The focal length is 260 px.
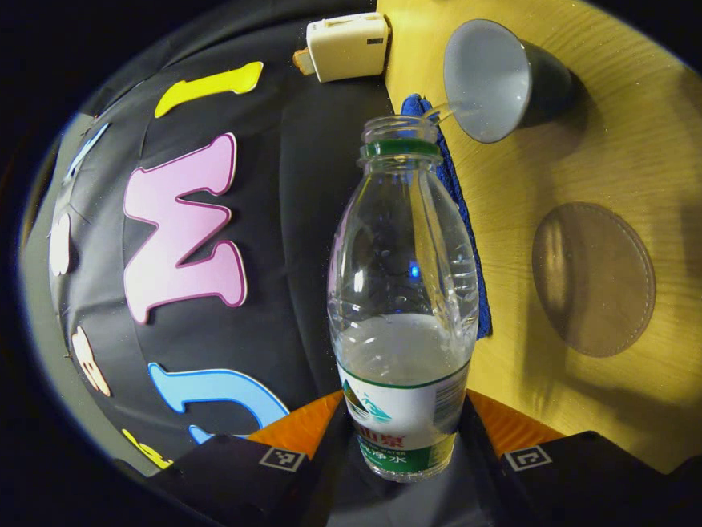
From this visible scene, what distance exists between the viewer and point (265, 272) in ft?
1.33

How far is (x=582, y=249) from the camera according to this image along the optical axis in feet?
0.31

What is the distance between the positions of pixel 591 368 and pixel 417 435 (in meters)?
0.11

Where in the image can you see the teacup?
(488,79)

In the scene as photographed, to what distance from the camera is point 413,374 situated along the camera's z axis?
0.08 m

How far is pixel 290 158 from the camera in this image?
428 millimetres

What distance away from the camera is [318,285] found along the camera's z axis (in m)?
0.41

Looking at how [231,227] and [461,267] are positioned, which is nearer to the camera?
[461,267]

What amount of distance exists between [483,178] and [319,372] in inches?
15.90

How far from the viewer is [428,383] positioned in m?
0.08

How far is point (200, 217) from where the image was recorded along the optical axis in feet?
1.31

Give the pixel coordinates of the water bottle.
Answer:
(402, 302)

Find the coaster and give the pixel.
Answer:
(595,278)

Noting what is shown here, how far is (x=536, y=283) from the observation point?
14.2cm

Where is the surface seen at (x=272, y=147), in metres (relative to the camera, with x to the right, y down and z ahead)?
(-0.156, -0.245, 0.422)

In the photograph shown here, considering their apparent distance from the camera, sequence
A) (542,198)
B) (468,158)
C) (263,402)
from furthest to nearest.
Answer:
(263,402)
(468,158)
(542,198)

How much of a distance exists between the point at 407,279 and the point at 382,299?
0.036 feet

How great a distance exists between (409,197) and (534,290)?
134 millimetres

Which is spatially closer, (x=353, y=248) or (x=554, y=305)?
(x=353, y=248)

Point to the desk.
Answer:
(655, 142)

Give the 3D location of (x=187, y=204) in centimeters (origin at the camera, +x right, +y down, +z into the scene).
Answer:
(-31.3, -12.4, 39.9)
